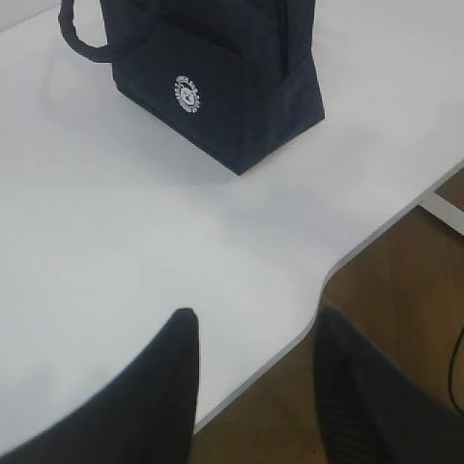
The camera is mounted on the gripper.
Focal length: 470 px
What movement along the gripper's own three axes takes its tips to the lunch bag near x=218, y=78? Round it.

3 centimetres to the left, 4 centimetres up, 31 centimetres forward

